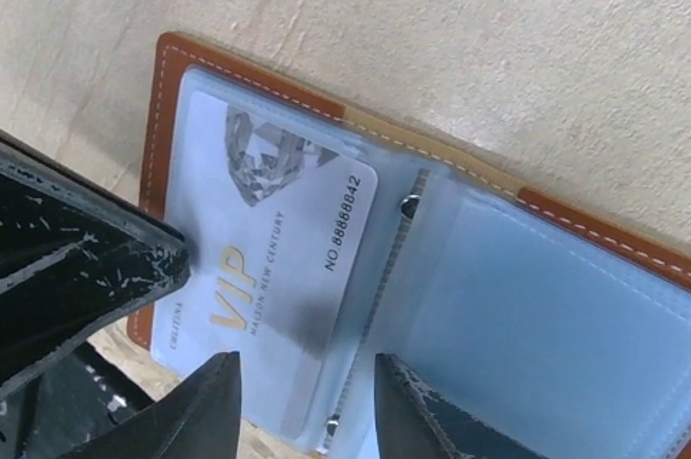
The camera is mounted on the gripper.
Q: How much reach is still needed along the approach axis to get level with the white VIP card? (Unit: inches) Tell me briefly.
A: Roughly 1.3 inches ahead of the tips.
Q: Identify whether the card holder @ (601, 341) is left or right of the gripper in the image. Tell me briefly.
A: Hmm, right.
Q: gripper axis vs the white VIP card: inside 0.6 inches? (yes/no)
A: no
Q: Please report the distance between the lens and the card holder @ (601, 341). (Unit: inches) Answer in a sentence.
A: I'd estimate 4.8 inches.
